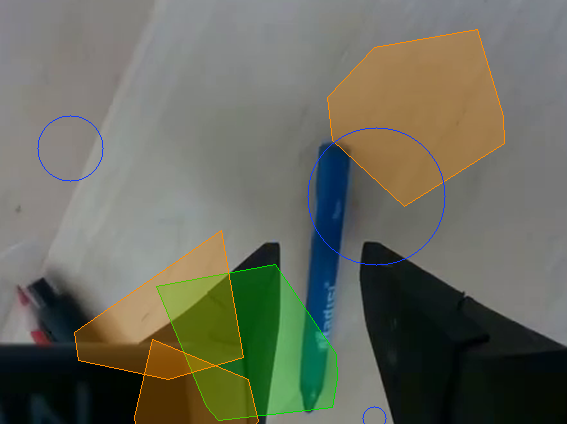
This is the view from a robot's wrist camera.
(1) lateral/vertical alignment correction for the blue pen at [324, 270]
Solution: Just 0.1 inches right and 0.1 inches down.
